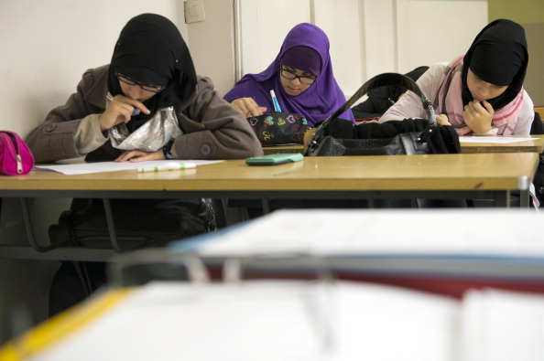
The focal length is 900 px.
1. Depth-wise, which is further back, the pink scarf or the black handbag at pixel (375, 144)?
I think the pink scarf.
2. So how long's the black bag at pixel (133, 222)?
I'd put the black bag at pixel (133, 222) at 1.2 ft.
3. distance camera the paper on table at pixel (107, 166)
Close to 6.4 ft.
4. Find the depth of the black bag at pixel (133, 222).
It's 6.5 ft away.
5. Compute the norm of the vector from the paper on table at pixel (107, 166) to the black bag at pixel (133, 222).
Just about 0.5 ft.
